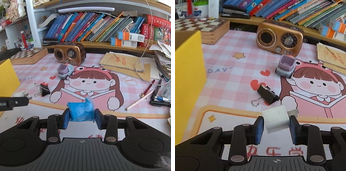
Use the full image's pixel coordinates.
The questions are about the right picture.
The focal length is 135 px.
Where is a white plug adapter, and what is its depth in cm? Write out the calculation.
Position in the image: (276, 120)
Edges: (278, 105), (284, 129)
Apparent span = √((284 − 278)² + (129 − 105)²) = 25 px
Physical span ≈ 2.6 cm
Distance from the camera = focal length × physical span / apparent span = 135 × 2.6 / 25 = 14.0 cm
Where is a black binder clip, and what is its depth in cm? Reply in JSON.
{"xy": [267, 95], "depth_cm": 26.0}
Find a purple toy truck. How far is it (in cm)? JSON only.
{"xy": [286, 67], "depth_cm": 30.2}
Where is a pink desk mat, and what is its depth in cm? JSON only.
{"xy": [234, 73], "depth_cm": 30.1}
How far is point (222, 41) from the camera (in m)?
0.402
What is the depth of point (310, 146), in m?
0.071
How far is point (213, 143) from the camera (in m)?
0.070
